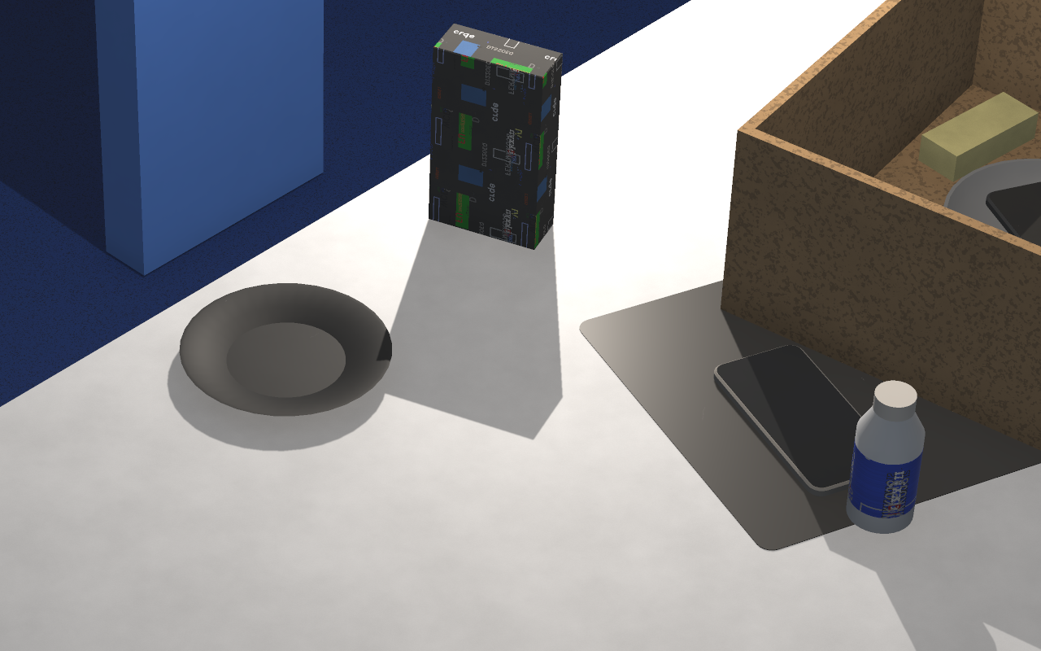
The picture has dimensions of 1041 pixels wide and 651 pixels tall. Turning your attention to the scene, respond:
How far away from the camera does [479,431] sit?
8.346 feet

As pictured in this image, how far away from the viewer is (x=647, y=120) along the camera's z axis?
9.410ft

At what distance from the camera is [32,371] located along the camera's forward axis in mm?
3780

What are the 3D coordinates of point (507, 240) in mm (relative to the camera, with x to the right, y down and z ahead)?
(-11, -67, 2726)

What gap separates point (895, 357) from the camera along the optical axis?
8.491 feet

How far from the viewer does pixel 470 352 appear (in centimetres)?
261.7

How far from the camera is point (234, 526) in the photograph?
96.53 inches

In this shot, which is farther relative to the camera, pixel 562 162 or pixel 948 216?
pixel 562 162

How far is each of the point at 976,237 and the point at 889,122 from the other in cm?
32.8

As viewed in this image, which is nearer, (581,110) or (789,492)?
(789,492)

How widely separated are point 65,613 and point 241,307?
0.348 m

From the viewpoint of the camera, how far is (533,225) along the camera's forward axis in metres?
2.706

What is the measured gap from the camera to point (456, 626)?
2379mm

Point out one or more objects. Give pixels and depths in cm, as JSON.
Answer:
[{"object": "phone", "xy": [795, 414], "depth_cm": 256.0}, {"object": "plate", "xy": [285, 349], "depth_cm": 260.5}]

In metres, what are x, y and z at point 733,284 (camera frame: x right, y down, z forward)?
(0.164, -0.032, 2.648)

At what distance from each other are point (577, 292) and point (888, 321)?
256mm

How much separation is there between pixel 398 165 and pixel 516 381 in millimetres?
1542
